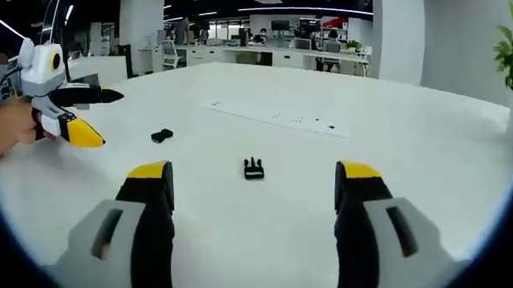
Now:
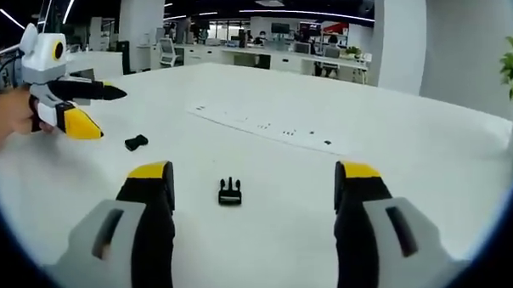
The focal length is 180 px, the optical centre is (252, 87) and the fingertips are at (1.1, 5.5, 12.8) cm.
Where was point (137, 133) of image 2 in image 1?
[160, 128]
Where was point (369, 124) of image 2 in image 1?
[369, 112]
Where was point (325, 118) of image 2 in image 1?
[328, 108]
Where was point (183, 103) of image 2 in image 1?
[193, 100]
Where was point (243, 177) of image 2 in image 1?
[262, 157]
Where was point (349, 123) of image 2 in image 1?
[350, 112]
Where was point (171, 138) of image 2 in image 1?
[192, 131]
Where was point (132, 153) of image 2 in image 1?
[159, 145]
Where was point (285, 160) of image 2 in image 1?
[296, 142]
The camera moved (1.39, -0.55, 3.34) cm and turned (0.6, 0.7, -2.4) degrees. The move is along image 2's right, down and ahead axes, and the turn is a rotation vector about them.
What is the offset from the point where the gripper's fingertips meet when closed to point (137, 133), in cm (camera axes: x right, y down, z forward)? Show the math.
Same point in image 1: (160, 128)
Lens distortion: too large to triangulate
Depth: about 21.0 cm
Right of the camera: about -16.4 cm
Down from the camera: about 6.5 cm
Offset = (right, down, depth) - fingertips = (-16.4, 6.5, 21.0) - (1.1, 5.5, 12.8) = (-17.5, 1.0, 8.2) cm
Between the fingers? no
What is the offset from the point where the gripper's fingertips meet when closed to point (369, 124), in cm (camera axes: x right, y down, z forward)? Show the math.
Same point in image 1: (369, 112)
Lens distortion: too large to triangulate
Depth: about 28.1 cm
Right of the camera: about 22.1 cm
Down from the camera: about 6.9 cm
Offset = (right, down, depth) - fingertips = (22.1, 6.9, 28.1) - (1.1, 5.5, 12.8) = (21.0, 1.4, 15.3) cm
Between the fingers? no
